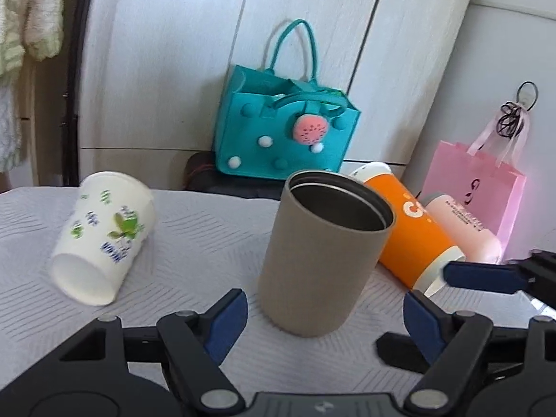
1. Suppose a radar at the camera lens pinged once. Would the echo off the taupe cup near (332, 229) arrive before the echo off the orange cup near (417, 252)?
[1] no [2] yes
[2]
2. Pulling a string tight with the orange cup near (417, 252) as the anchor and the taupe cup near (332, 229) as the far end, which way does it stretch in the image, right or left?
[1] right [2] left
[2]
3. Which half of the photo, left or right, would you crop off to get rid of the orange cup near (417, 252)?
[1] right [2] left
[1]
4. A gripper starting at the camera moves straight at a fixed speed. Which of the orange cup near (417, 252) or the taupe cup near (332, 229) takes more time to reach?
[1] the taupe cup [2] the orange cup
[2]
5. Drawing a vertical line through the pink bottle near (480, 246), how many of the taupe cup near (332, 229) and the pink bottle near (480, 246) lie strictly to its right in the picture: one or none?
[1] one [2] none
[2]
